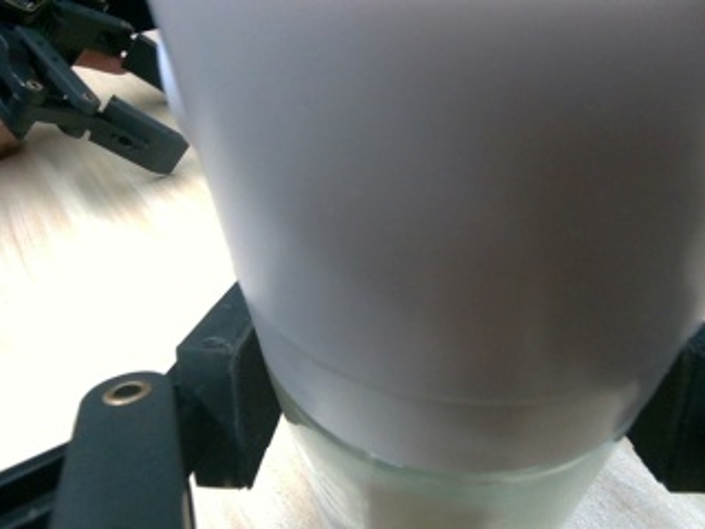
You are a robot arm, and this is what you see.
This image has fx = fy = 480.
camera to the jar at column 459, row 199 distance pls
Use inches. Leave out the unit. 1.5
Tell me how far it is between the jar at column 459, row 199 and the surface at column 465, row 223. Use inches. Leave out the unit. 0.1
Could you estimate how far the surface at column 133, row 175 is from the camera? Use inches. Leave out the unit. 9.9
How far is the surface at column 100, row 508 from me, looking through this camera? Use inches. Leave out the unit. 2.0
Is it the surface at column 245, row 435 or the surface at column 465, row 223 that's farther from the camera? surface at column 245, row 435
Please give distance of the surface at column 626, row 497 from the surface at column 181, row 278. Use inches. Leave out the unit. 6.6
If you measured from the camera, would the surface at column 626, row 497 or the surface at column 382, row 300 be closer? surface at column 382, row 300
